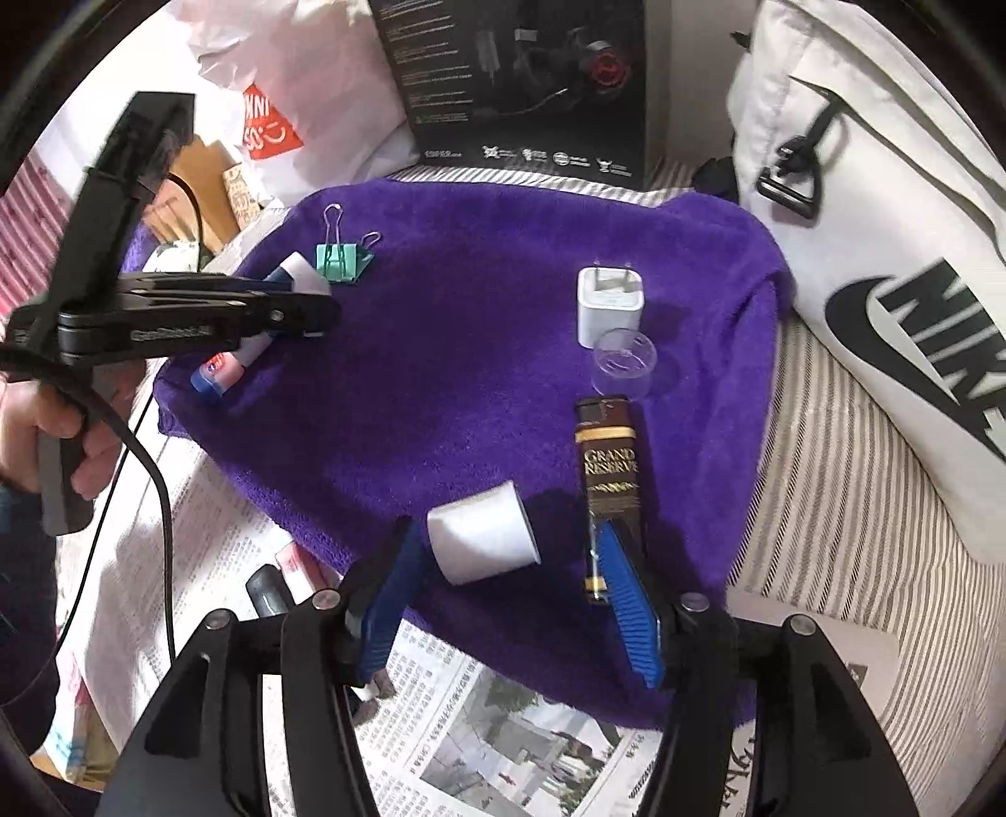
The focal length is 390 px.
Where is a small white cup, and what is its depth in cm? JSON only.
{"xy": [485, 541], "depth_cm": 11.8}
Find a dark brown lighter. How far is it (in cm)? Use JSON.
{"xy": [610, 478], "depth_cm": 13.6}
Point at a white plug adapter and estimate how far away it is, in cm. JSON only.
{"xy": [610, 302], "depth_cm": 15.1}
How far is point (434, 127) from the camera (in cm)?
25.6
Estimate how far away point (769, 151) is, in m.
0.118
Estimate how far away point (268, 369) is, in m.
0.207
